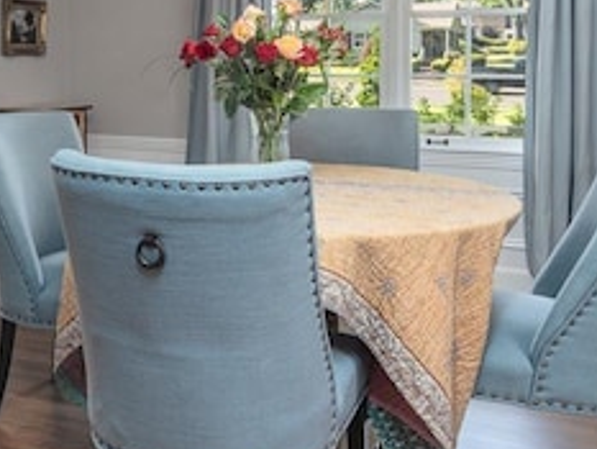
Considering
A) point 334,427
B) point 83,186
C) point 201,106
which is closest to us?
point 83,186

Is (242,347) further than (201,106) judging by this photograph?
No

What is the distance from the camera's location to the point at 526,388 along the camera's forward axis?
2.06 metres

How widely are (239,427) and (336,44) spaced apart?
1.21 meters

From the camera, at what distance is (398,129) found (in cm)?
333

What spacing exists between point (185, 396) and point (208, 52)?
1103 millimetres

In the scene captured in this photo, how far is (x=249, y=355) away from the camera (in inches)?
58.9

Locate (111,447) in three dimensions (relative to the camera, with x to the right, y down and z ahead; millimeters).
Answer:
(-361, 420, 1644)

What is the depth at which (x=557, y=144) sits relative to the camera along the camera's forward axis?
13.5 ft

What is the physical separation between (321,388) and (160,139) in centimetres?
349

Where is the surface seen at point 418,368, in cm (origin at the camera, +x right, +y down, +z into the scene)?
(23, 29, 186)

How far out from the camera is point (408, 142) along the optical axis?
3.32 meters

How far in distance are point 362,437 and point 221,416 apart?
0.74m

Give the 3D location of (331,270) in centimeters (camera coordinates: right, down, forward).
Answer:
(6, 9, 180)

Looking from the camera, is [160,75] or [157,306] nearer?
[157,306]

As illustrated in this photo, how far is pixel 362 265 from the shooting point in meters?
1.84

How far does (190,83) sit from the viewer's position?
4.67 metres

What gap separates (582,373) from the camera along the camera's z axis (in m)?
2.01

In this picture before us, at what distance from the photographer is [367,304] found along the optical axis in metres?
1.84

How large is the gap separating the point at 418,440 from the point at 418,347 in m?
0.30

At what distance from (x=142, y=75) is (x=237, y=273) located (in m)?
3.69

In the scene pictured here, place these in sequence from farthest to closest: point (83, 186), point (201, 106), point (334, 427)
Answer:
point (201, 106)
point (334, 427)
point (83, 186)

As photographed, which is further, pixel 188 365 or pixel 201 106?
pixel 201 106
